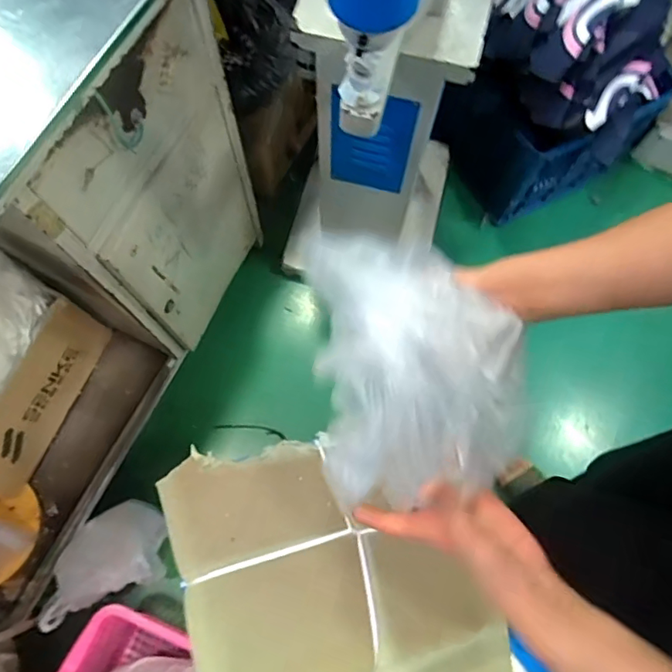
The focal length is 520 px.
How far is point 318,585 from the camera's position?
62.8 centimetres

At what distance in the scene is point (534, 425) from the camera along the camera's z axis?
118.9 centimetres

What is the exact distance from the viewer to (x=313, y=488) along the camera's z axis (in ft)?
2.036

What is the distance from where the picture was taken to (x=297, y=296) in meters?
1.299

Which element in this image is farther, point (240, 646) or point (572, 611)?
point (240, 646)

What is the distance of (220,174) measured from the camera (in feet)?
2.992

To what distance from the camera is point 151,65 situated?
0.639 m

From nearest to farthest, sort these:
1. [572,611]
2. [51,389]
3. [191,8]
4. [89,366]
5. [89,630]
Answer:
[572,611], [191,8], [89,630], [51,389], [89,366]

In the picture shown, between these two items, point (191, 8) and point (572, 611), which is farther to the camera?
point (191, 8)

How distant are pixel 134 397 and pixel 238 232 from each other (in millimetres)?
416

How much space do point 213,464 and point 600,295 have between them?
45.3 cm

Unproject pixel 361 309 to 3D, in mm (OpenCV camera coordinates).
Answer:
(19, -19, 378)

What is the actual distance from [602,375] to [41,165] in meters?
1.145

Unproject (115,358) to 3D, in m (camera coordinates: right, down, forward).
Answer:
(-0.480, 0.048, 1.137)

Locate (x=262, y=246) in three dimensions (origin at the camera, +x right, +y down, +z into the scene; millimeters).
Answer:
(-177, -216, 1255)

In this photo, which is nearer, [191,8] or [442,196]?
[191,8]

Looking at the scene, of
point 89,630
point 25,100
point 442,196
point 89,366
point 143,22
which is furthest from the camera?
point 442,196

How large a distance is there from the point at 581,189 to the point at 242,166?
35.08 inches

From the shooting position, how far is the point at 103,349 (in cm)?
112.2

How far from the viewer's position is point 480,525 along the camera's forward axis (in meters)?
0.388

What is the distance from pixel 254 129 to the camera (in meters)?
1.013

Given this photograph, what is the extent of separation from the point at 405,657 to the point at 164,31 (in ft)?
2.581

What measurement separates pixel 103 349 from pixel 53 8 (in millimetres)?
691
